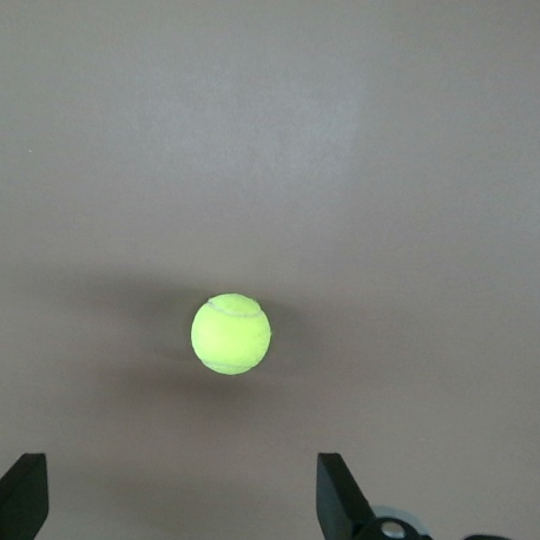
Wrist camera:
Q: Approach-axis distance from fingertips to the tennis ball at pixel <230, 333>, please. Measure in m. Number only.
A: 0.196
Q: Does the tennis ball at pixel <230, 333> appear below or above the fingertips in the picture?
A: above
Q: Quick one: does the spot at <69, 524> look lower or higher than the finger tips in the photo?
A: lower
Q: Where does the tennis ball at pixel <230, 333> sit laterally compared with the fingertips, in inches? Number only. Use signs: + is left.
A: -1.0
